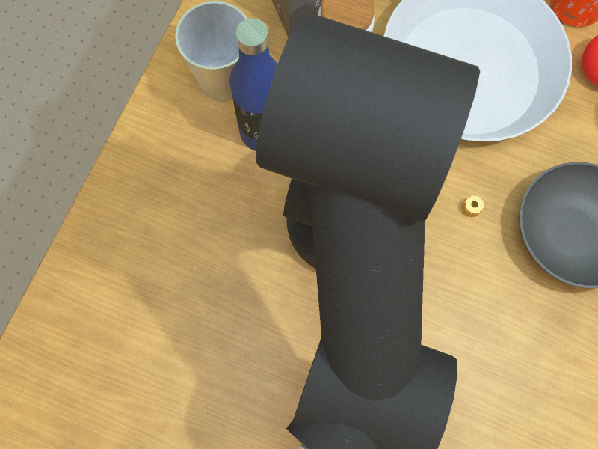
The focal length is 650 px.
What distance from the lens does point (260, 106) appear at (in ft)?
2.323

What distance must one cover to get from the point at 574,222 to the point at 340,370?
445 mm

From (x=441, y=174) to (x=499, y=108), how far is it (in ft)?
1.704

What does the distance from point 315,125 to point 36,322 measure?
538 mm

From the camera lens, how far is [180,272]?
2.600 ft

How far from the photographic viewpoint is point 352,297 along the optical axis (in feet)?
1.515

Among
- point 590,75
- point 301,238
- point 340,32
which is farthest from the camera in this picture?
point 590,75

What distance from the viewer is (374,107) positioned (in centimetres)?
37.4

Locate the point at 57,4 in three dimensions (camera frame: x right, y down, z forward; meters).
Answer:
(-0.652, -0.594, 1.756)

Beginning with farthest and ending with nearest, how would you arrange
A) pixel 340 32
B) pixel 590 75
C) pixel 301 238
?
pixel 590 75
pixel 301 238
pixel 340 32

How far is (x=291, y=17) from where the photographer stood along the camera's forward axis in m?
0.830

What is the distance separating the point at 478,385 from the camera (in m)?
0.760

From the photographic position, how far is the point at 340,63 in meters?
0.380

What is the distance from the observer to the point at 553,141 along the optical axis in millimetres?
842

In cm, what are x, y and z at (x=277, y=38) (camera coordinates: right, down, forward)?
(-2.9, -25.1, 87.8)

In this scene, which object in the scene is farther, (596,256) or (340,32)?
(596,256)

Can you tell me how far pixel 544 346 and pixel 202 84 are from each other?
522 mm

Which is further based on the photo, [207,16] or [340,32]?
[207,16]

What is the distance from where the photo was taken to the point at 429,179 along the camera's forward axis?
0.381m

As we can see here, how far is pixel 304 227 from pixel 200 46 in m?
0.267

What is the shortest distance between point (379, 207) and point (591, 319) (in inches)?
19.20

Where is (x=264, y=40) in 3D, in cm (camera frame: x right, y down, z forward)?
(-3.2, -17.5, 61.8)
